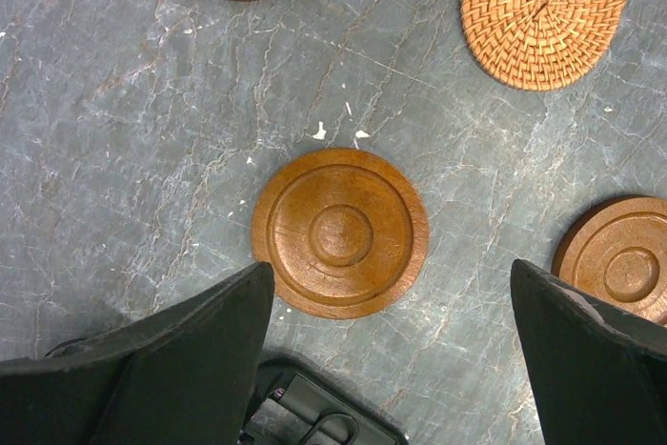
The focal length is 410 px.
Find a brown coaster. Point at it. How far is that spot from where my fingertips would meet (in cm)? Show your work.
Where the fingertips would meet: pixel (389, 269), depth ≈ 14.9 cm
Brown coaster: pixel (339, 221), depth ≈ 25.8 cm
Ahead = object depth - fingertip depth = 25.8 - 14.9 = 10.9 cm
Right of the fingertips ≈ -3.3 cm
Down from the fingertips ≈ -1.6 cm
Distance = sqrt(ahead^2 + right^2 + down^2) = sqrt(10.9^2 + (-3.3)^2 + (-1.6)^2) = 11.5 cm
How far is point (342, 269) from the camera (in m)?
0.26
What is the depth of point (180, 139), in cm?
24.4
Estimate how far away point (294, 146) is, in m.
0.25
